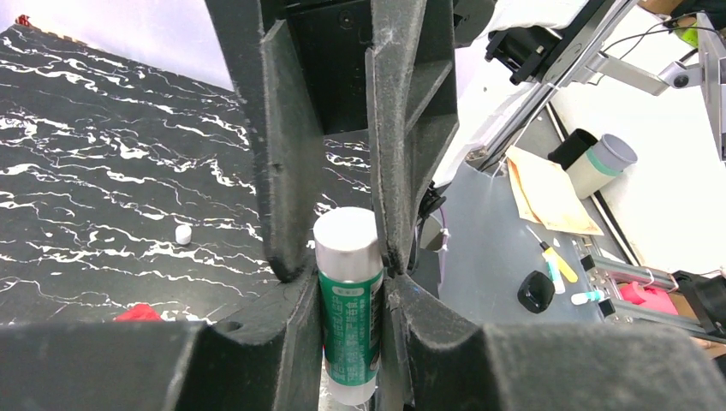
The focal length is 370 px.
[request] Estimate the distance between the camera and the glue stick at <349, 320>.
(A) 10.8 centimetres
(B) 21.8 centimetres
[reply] A
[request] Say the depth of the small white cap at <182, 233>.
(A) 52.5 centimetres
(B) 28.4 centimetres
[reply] A
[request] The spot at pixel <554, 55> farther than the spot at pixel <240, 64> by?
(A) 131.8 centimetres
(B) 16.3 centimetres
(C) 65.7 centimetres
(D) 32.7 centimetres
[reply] D
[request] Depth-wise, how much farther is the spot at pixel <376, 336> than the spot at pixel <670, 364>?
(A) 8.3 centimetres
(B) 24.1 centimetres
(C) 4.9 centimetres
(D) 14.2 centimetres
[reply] A
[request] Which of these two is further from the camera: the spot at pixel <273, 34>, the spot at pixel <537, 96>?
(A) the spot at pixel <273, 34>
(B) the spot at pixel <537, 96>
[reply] B
